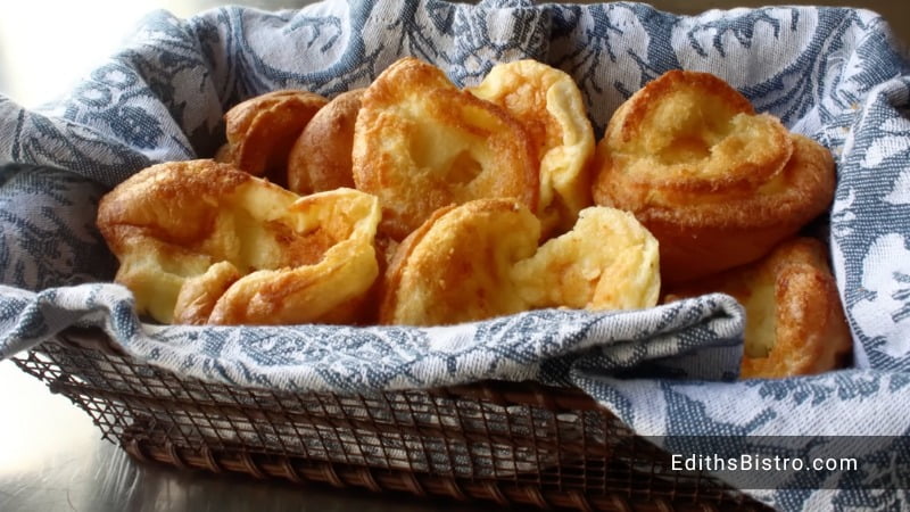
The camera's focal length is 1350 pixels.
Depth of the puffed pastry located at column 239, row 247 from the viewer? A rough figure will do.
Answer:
0.45 m
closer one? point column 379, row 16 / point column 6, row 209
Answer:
point column 6, row 209
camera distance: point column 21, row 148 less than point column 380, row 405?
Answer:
no
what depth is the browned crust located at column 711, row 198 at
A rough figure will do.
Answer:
0.45 m
